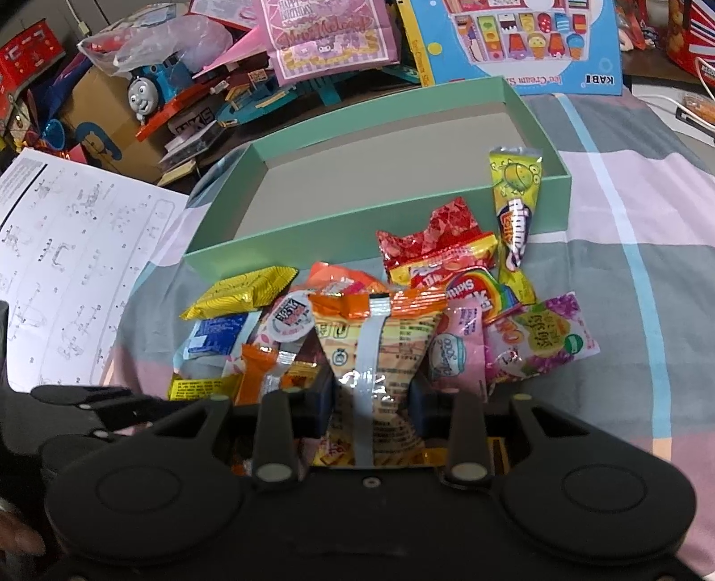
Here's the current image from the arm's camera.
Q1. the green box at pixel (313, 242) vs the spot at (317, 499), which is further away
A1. The green box at pixel (313, 242) lies farther out.

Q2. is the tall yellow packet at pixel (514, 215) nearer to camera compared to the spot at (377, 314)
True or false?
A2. false

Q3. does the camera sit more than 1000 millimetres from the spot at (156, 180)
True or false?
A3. false

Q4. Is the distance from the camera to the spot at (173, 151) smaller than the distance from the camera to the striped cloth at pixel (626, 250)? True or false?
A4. false

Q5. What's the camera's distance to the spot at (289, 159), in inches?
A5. It's 18.4 inches away.

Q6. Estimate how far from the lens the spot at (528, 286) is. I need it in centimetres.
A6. The camera is 20.6 centimetres from the spot at (528, 286).

